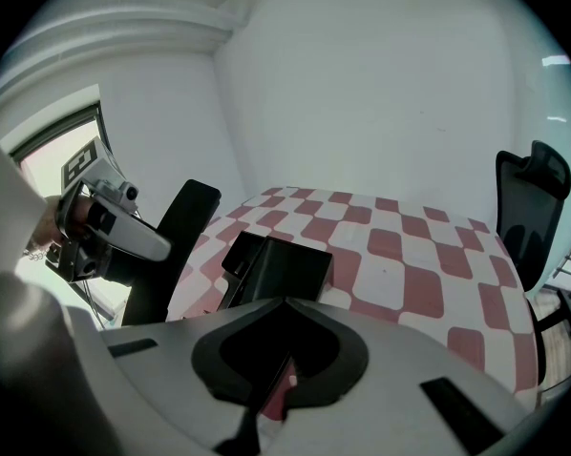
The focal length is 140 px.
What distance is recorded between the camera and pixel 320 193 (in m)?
0.482

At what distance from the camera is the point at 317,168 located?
1005 millimetres

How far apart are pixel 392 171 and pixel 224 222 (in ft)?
3.142

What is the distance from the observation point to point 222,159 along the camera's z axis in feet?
4.239

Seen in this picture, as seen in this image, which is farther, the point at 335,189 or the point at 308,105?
the point at 335,189

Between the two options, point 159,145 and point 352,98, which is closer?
point 352,98

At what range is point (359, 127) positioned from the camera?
700 mm

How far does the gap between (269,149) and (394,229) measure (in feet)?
3.761

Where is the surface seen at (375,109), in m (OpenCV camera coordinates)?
(0.508, -0.664, 0.590)

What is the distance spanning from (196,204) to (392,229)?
14.00 inches

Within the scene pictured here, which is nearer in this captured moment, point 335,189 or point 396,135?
point 396,135

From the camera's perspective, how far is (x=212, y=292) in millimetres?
217

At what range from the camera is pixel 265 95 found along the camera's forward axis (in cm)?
85.3

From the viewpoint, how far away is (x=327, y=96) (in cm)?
68.0

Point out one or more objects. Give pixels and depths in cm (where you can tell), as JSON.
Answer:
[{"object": "checked cloth", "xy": [407, 258], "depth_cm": 20.7}, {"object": "handset", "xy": [179, 243], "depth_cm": 12.1}, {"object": "black office chair", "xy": [531, 200]}]

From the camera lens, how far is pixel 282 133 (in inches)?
38.70

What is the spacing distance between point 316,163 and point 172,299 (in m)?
1.074

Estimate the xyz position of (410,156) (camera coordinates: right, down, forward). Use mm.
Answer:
(721, -407, 629)
